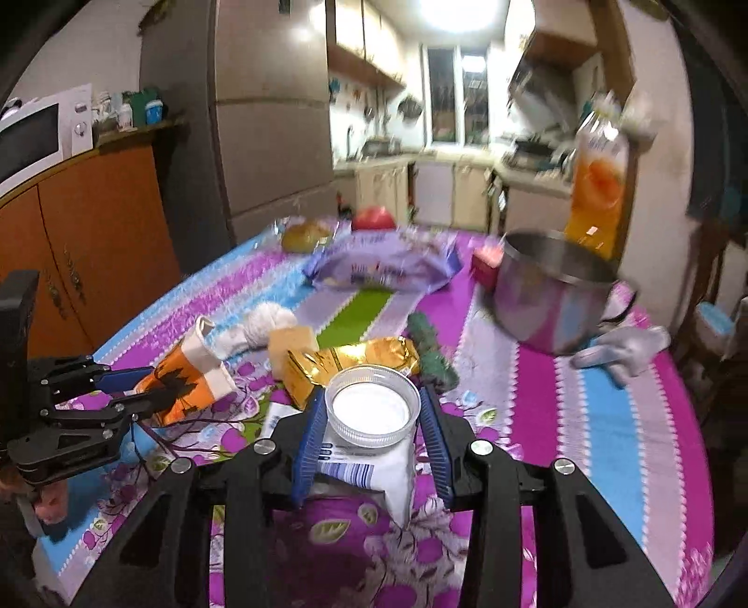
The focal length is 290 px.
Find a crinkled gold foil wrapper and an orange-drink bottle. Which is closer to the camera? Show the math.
Crinkled gold foil wrapper: pixel (307, 370), depth ≈ 20.0 cm
Orange-drink bottle: pixel (598, 186), depth ≈ 26.3 cm
Comparison: 20.0 < 26.3
Answer: crinkled gold foil wrapper
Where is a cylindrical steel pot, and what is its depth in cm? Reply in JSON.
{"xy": [554, 285], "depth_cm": 21.5}
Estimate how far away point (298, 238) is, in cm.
47.4
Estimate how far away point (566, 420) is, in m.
0.184
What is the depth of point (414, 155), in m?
2.648
